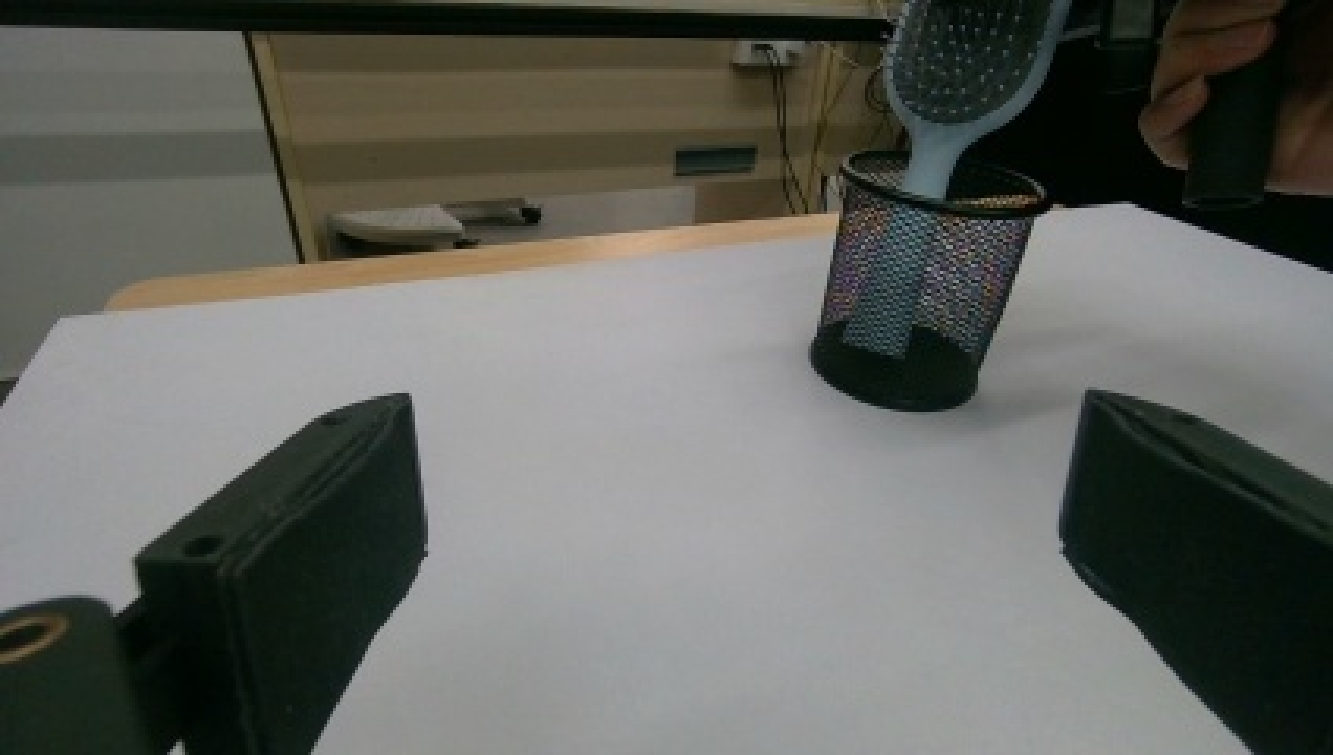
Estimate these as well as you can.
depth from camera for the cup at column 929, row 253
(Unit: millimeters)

279

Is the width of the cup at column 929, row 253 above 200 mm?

no

